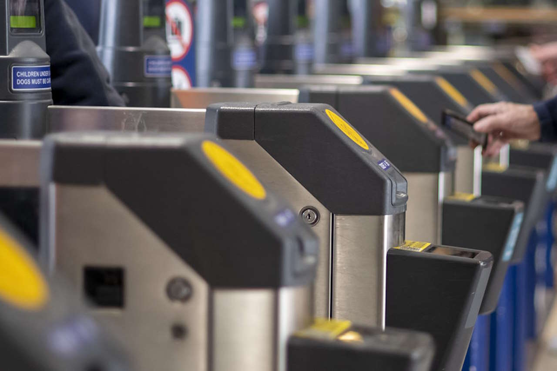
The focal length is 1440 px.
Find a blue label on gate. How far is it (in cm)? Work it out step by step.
Location: (512, 237)
Edge pixels: (505, 261), (520, 212)
Span in the image = √((520 - 505)² + (261 - 212)²) = 51 px
Actual span ≈ 12.3 cm
Distance from the camera = focal length · actual span / span in the image = 1440 · 12.3 / 51 = 347.3 cm
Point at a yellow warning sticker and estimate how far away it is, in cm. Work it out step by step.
Location: (233, 170)
Edge pixels: (203, 142), (264, 197)
Span in the image = √((264 - 203)² + (197 - 142)²) = 82 px
Actual span ≈ 13.3 cm
Distance from the camera = focal length · actual span / span in the image = 1440 · 13.3 / 82 = 233.6 cm
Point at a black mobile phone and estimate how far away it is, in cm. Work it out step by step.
Location: (463, 127)
Edge pixels: (443, 113), (487, 143)
Span in the image = √((487 - 443)² + (143 - 113)²) = 53 px
Actual span ≈ 13.6 cm
Distance from the camera = focal length · actual span / span in the image = 1440 · 13.6 / 53 = 369.5 cm
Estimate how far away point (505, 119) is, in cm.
383.2
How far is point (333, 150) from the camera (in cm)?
276.1
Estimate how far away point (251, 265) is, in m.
2.27
